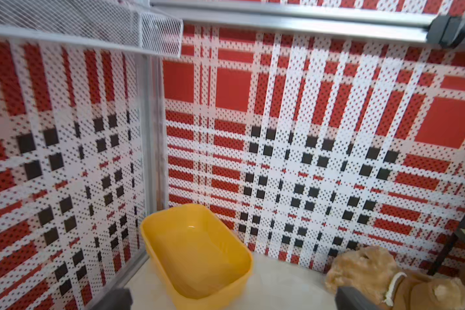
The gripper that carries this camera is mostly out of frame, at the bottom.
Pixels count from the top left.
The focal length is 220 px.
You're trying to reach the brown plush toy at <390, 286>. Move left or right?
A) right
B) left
A)

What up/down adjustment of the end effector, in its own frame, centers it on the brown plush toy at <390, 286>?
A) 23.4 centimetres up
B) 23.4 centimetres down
B)

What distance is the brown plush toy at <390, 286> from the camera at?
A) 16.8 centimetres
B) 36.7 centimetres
B)

